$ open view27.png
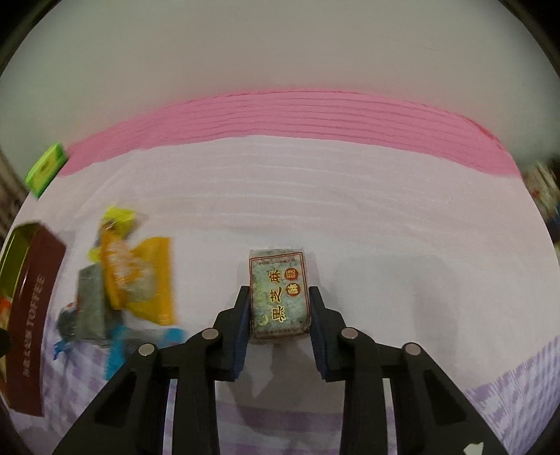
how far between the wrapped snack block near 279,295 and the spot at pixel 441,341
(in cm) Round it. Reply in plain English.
approx 11 centimeters
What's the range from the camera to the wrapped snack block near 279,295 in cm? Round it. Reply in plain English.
Looks like 11 centimeters.
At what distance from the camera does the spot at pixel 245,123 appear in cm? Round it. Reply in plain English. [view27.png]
Somewhere near 25 centimeters.
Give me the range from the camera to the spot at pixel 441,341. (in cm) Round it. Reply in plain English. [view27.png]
Around 10 centimeters.
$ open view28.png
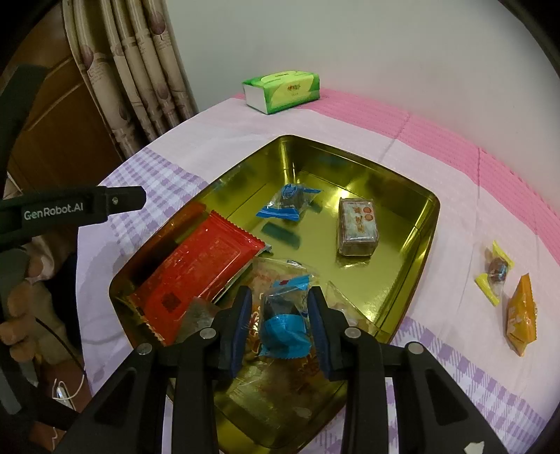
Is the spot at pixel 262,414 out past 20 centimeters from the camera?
no
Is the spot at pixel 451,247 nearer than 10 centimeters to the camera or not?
no
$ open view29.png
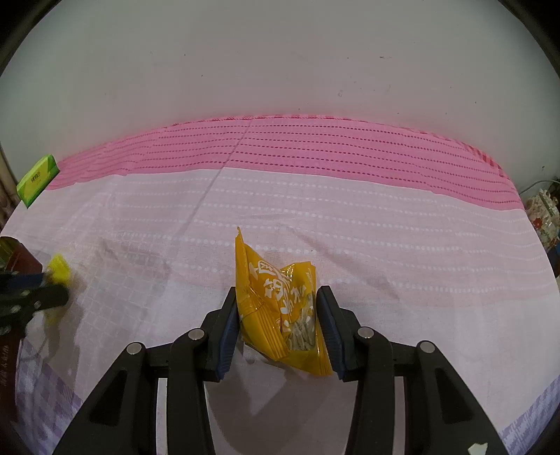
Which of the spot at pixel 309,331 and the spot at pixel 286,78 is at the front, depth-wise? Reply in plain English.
Going with the spot at pixel 309,331.
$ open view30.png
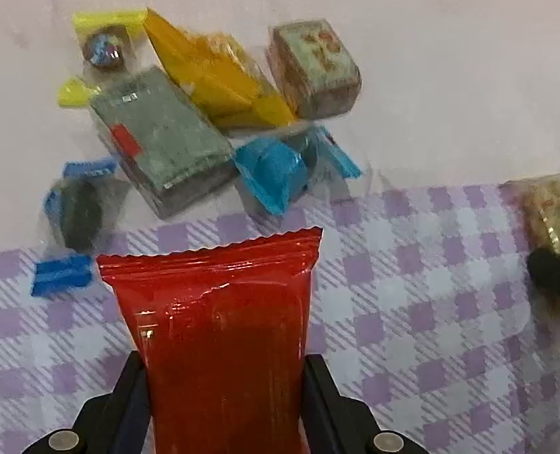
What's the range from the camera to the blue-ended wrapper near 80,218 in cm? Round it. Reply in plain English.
Maybe 15 centimeters.
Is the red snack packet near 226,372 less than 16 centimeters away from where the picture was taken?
yes
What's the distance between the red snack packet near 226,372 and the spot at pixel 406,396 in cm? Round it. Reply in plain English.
9 centimeters
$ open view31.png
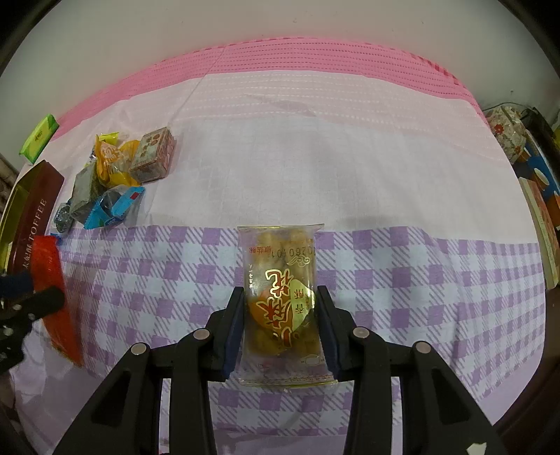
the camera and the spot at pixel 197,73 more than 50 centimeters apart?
no
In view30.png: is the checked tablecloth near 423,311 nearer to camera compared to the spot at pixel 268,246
no
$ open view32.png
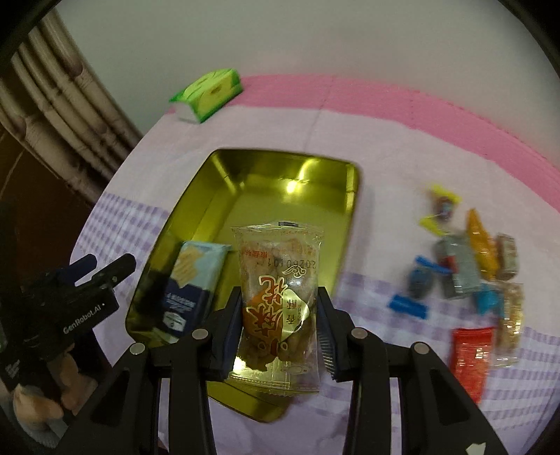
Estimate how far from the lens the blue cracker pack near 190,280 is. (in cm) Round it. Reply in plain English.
It's about 21 centimeters away.
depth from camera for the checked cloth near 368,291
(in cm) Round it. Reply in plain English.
Estimated at 19 centimeters.
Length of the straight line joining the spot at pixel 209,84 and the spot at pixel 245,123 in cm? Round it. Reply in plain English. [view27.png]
The distance is about 15 centimeters.
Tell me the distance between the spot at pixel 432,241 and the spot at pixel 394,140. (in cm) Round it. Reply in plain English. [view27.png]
About 14 centimeters, straight-line.
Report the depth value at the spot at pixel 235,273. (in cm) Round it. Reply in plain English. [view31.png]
That's 13 centimeters.
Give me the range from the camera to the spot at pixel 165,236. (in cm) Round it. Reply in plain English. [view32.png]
I'd estimate 21 centimeters.
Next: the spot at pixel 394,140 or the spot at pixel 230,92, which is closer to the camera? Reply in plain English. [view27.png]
The spot at pixel 394,140 is nearer the lens.
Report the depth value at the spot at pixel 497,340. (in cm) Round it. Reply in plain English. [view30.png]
Close to 17 centimeters.
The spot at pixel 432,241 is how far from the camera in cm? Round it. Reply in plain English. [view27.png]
Close to 14 centimeters.
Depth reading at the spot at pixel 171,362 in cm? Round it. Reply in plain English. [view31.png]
The spot at pixel 171,362 sits about 7 centimeters away.
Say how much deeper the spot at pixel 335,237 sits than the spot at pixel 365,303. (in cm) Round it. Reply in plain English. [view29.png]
3 centimeters.
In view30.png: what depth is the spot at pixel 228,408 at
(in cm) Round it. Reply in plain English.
10 centimeters or so.
